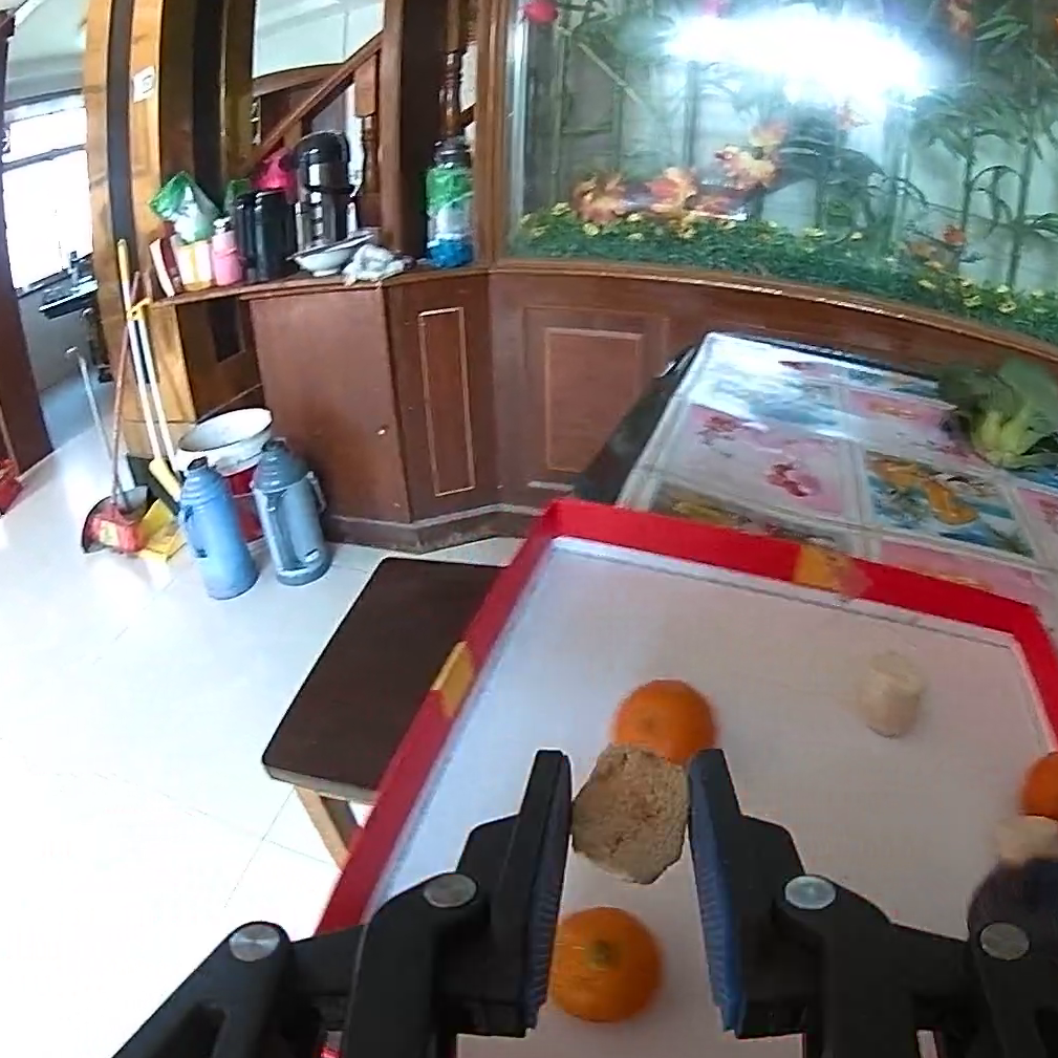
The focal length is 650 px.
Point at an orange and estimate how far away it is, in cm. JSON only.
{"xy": [663, 715], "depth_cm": 20.2}
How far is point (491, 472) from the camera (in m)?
1.586
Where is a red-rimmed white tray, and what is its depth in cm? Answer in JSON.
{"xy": [610, 602], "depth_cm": 29.1}
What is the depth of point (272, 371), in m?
1.348
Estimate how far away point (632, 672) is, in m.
0.259
